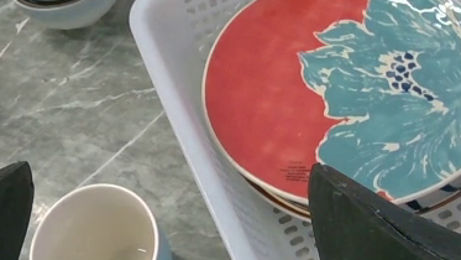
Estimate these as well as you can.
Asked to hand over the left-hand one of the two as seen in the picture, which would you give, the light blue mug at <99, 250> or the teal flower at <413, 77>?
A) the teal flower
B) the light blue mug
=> B
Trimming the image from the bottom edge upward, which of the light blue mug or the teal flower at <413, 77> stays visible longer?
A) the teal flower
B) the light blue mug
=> A
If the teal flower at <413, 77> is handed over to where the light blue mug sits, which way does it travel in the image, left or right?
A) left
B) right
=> A
